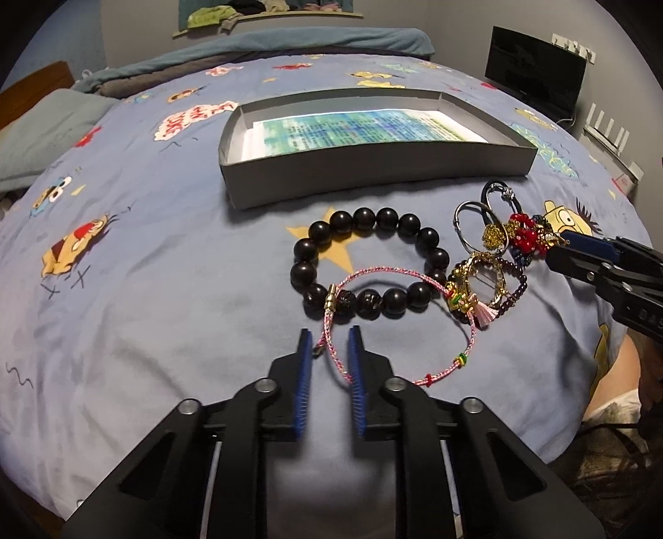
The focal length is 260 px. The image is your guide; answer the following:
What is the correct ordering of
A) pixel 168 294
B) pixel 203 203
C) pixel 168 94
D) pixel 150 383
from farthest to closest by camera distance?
pixel 168 94, pixel 203 203, pixel 168 294, pixel 150 383

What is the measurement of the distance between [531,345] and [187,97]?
0.759 metres

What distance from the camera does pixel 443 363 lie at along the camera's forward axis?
0.120 meters

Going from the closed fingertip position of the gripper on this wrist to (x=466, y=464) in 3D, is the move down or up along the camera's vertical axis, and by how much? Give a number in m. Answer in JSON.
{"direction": "down", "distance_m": 0.018}

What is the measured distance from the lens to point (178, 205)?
0.179 meters

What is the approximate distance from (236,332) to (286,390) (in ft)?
0.186

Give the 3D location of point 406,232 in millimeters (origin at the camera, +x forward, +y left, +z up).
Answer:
(156, -48, 26)

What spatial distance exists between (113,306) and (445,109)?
17.34 inches

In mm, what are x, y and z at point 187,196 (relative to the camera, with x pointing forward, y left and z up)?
(187, 123, 66)

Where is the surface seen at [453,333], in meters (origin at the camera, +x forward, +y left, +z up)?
(0.128, -0.068, -0.033)

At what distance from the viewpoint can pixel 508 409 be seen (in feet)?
0.333

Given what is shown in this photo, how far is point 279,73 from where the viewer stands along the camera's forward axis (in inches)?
20.50

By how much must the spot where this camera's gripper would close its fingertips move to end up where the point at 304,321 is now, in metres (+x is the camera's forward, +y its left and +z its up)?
(-0.001, 0.014, 0.011)

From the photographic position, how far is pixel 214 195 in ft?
0.609

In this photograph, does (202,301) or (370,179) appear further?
(370,179)

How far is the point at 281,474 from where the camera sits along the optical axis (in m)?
0.088

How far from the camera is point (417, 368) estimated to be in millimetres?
119

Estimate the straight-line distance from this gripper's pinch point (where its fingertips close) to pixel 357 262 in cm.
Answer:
4.8

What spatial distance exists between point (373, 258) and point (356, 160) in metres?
0.066

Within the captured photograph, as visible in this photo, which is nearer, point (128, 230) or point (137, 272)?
point (137, 272)

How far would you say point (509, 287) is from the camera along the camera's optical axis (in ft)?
0.477

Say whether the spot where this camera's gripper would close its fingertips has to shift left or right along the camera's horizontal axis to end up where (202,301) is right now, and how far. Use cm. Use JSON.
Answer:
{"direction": "left", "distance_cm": 7.1}

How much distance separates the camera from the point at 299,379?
0.083 meters

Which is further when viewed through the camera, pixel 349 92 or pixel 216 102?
pixel 216 102

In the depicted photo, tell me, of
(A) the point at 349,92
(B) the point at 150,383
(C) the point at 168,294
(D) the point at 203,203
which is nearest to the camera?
(B) the point at 150,383

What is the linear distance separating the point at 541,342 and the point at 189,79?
42.94 inches

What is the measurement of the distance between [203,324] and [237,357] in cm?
2.6
